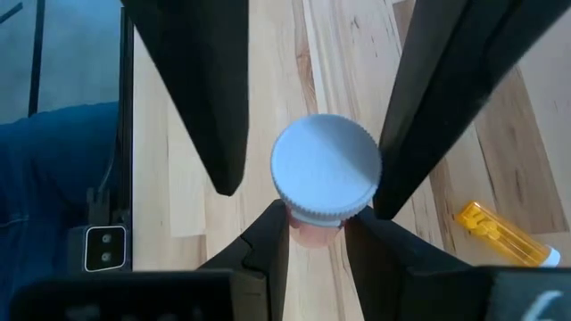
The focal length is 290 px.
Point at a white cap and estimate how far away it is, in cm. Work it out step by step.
Pixel: (326, 165)
Edge pixels: (295, 122), (357, 213)
Apparent size = sqrt((357 - 295)^2 + (213 - 122)^2) = 110 px
Physical size ≈ 2.7 cm
Depth = focal length * physical size / apparent size = 290 * 2.7 / 110 = 7.1 cm
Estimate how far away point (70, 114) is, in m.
0.644
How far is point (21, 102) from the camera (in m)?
1.624
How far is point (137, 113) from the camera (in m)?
0.352
